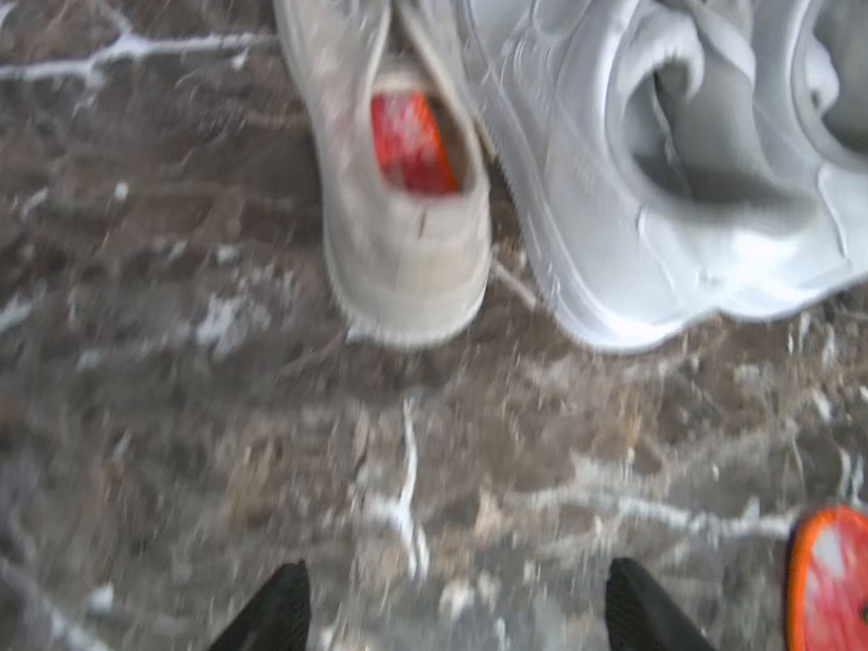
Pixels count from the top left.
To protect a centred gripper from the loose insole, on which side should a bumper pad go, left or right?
right

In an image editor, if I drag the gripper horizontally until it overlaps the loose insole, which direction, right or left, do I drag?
right

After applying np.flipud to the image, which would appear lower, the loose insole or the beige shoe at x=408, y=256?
the beige shoe

